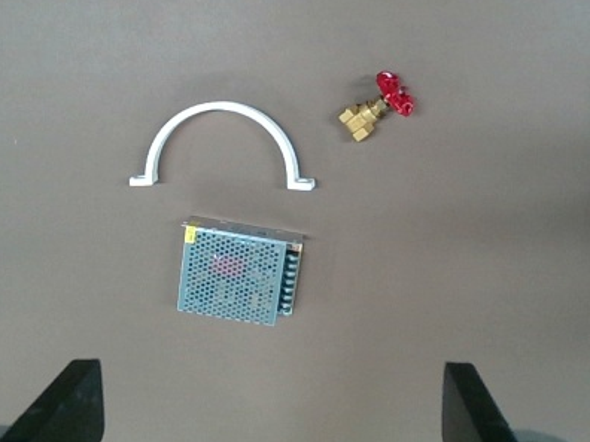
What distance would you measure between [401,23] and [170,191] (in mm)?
310

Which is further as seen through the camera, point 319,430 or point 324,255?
point 319,430

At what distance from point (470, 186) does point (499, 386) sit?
242mm

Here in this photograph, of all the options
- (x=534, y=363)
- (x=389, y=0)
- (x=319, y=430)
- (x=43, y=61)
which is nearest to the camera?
(x=389, y=0)

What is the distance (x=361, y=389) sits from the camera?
0.695 metres

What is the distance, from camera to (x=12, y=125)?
64.4 cm

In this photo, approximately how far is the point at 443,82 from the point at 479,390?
0.507m

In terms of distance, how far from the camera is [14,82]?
631 millimetres

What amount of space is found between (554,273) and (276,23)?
410 mm

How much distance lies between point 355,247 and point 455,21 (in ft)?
0.869

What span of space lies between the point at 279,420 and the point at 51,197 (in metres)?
0.375

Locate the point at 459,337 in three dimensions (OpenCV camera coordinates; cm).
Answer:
(18.9, 13.2, 66.8)

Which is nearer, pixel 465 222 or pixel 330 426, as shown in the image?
pixel 465 222

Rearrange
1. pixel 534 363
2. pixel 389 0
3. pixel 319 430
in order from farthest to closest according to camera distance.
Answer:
pixel 319 430 → pixel 534 363 → pixel 389 0

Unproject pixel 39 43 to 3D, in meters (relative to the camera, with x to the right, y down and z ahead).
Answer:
(-0.277, -0.193, 0.617)

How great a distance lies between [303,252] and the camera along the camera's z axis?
656 mm

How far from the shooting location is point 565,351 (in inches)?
26.11

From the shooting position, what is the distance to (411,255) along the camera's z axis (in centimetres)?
64.7

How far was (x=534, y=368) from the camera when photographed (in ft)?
2.202

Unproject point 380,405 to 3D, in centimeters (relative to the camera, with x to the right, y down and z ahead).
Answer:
(10.2, 21.7, 69.9)

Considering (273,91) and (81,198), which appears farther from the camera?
(81,198)

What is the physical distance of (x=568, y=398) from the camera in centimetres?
67.8

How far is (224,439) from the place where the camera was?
728 mm
